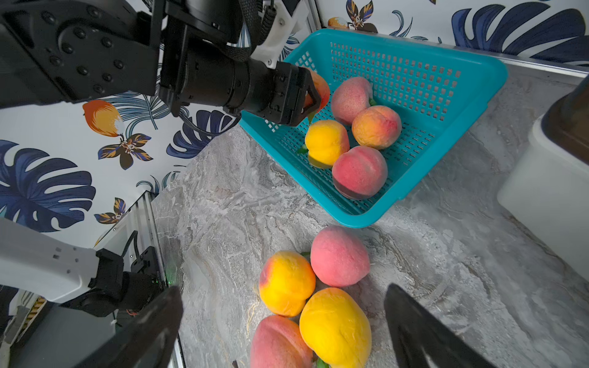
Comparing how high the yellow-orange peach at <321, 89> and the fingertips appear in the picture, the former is higher.
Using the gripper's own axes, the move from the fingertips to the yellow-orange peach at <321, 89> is 5.3 centimetres right, 6.2 centimetres up and 28.6 centimetres forward.
